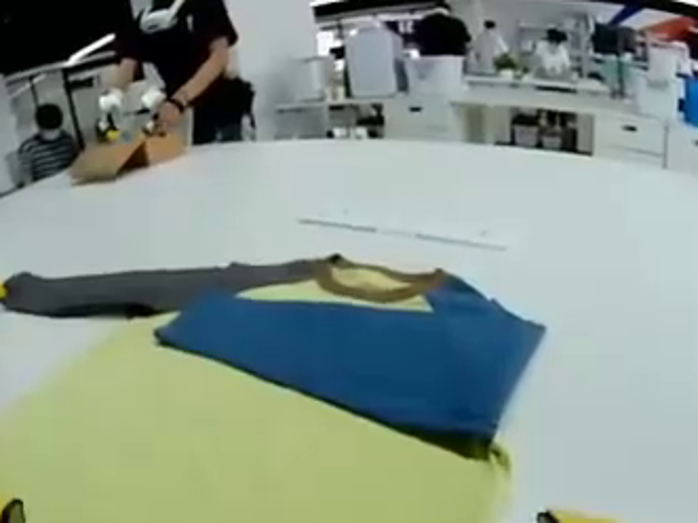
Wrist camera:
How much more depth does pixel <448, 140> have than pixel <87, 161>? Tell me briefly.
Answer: 1.12 metres more distance.
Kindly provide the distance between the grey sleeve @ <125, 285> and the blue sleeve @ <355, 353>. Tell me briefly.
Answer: Looks like 0.30 metres.
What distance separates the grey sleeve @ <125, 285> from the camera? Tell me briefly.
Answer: Close to 0.47 metres.
